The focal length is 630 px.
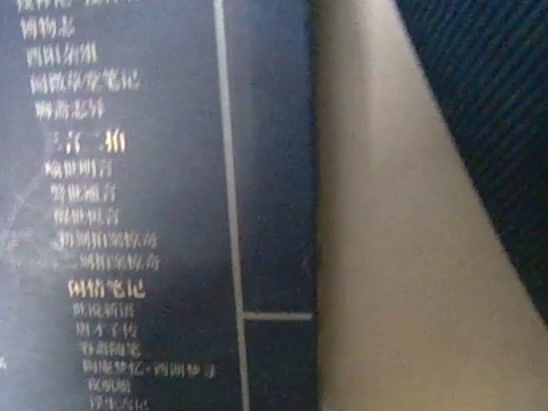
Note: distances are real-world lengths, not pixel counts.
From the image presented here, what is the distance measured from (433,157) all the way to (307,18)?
0.89 inches

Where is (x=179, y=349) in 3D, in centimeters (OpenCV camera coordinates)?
(-1.3, 2.0, 8.5)

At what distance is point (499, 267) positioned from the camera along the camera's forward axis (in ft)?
0.267

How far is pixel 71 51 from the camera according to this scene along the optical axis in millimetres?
73

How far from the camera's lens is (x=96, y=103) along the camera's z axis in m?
0.075

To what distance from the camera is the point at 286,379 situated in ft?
0.279

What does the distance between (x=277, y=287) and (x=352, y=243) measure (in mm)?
12

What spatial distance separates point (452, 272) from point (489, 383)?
18mm

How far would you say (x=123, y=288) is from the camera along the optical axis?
83 mm

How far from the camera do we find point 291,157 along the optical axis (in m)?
0.074

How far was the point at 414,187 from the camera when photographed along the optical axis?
0.079 meters

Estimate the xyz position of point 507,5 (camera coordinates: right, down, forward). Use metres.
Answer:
(0.023, -0.020, 0.067)

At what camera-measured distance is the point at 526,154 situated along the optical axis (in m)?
0.072

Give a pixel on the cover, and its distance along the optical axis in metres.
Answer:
[26, 194], 0.080 metres

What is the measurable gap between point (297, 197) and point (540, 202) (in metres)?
0.027
